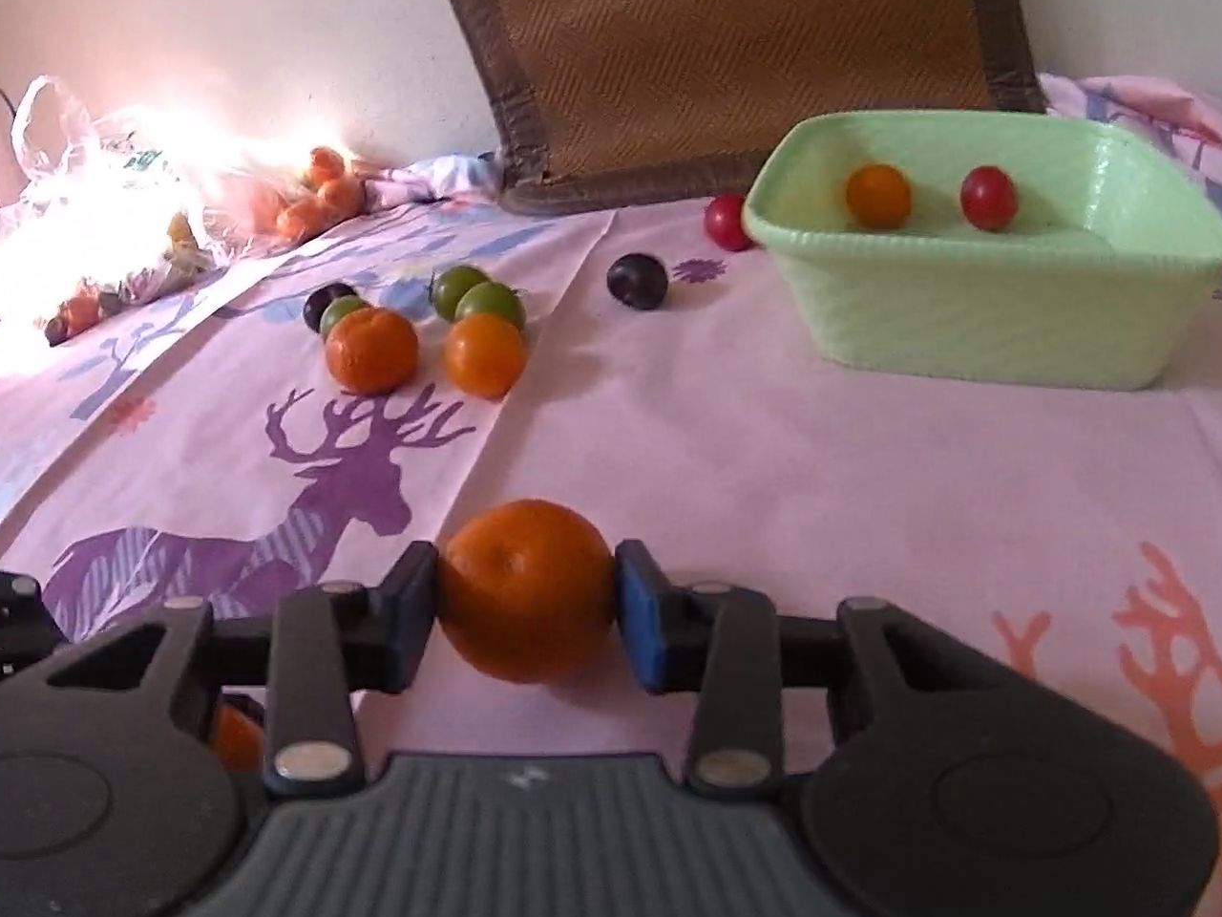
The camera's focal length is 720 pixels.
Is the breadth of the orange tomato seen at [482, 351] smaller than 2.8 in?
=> yes
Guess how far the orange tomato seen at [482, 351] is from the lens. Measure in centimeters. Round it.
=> about 25 cm
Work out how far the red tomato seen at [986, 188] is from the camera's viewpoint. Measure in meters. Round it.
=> about 0.25 m
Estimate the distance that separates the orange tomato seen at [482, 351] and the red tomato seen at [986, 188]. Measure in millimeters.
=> about 227 mm
